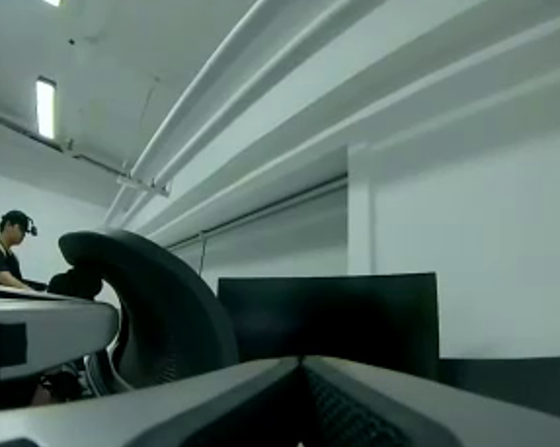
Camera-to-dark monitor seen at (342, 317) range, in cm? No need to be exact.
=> I'd say 69 cm.
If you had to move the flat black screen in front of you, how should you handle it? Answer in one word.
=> Carefully
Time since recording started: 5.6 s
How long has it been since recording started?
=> It has been 5.6 seconds since recording started.
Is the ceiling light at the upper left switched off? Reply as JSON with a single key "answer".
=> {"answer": "no"}
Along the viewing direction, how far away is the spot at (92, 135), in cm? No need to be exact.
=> Somewhere near 358 cm.
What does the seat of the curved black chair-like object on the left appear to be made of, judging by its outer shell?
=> Black plastic, possibly with mesh
